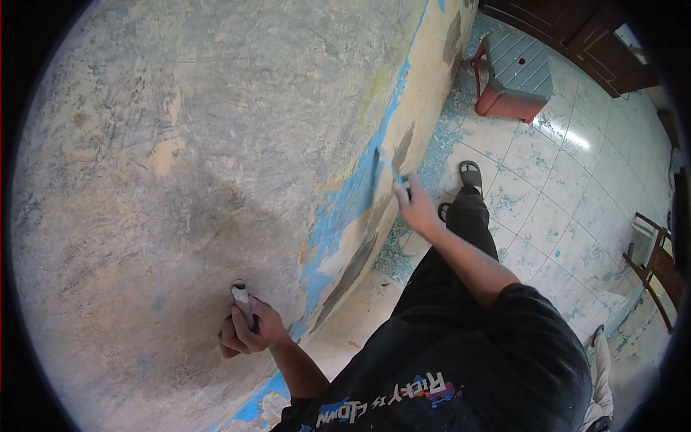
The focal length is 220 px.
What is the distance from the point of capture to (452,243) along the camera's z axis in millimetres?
386

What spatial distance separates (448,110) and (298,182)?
1.148 metres

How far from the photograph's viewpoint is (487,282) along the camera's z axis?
33.6 centimetres

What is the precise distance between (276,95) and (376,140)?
29.3cm

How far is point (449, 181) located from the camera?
1.182m

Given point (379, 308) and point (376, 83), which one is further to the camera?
point (379, 308)

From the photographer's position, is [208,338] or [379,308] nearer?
[208,338]

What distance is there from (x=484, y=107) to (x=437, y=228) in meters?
0.912

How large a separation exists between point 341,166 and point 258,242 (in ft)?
0.598

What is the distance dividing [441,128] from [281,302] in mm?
1178

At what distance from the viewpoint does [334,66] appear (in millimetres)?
204

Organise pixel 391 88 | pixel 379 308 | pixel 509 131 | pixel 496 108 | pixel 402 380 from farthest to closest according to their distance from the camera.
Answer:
pixel 379 308
pixel 509 131
pixel 496 108
pixel 391 88
pixel 402 380

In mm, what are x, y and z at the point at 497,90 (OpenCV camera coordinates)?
(571, -517, 599)

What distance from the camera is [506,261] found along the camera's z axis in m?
1.143

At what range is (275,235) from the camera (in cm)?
29.1

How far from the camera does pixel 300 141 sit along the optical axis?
23.6 cm

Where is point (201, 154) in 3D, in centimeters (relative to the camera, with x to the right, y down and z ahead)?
(-11.3, -5.3, 13.3)

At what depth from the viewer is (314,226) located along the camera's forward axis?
0.388 m

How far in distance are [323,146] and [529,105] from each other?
98.7 cm

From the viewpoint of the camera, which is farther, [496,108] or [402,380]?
[496,108]

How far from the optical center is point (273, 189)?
240mm

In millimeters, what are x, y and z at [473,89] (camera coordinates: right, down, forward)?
(684, -752, 925)

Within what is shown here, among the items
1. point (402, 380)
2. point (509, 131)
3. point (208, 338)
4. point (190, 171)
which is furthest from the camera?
point (509, 131)
